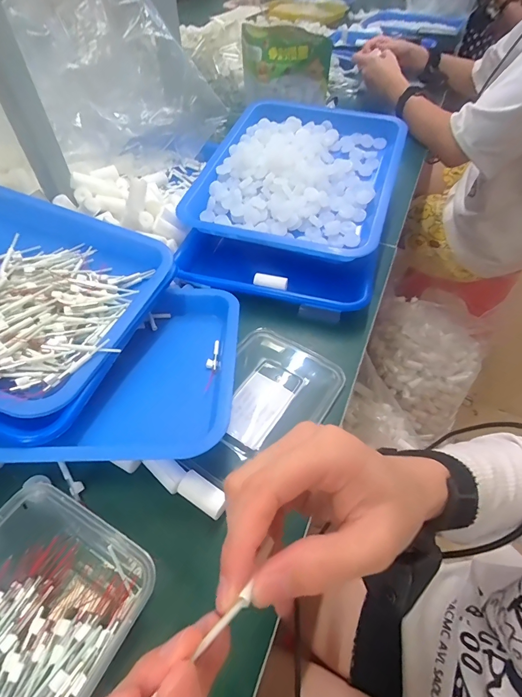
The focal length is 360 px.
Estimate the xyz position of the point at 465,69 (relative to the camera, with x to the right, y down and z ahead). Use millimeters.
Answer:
(488, -667, 863)

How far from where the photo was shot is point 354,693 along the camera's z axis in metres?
0.398

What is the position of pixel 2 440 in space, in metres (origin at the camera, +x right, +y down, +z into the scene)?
(-0.197, 0.070, 0.275)

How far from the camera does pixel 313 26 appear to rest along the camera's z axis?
1.221 metres

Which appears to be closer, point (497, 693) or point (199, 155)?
point (497, 693)

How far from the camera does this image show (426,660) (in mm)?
365

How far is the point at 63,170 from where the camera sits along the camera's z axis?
0.462 m

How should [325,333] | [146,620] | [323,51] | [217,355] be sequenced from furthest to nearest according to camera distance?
[323,51] → [325,333] → [217,355] → [146,620]

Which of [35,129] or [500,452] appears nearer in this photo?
[500,452]

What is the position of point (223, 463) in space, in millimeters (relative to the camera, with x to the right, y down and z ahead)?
(-33, 102, 318)

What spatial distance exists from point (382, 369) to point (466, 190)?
482mm

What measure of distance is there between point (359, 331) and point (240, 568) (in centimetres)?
31.9

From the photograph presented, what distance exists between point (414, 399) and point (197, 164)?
76.3 centimetres

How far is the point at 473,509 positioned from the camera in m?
0.215

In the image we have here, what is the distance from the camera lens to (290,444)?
0.170 m

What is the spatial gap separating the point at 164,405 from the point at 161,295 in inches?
5.73

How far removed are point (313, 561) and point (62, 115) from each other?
65.2cm

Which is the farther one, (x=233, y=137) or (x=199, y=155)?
(x=199, y=155)

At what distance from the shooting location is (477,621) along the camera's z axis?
33.8 centimetres

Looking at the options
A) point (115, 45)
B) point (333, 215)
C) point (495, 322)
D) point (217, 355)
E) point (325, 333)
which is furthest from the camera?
point (495, 322)

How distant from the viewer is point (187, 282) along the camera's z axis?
1.462 ft

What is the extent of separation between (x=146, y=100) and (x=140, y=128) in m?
0.053

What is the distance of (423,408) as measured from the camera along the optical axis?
0.980 meters
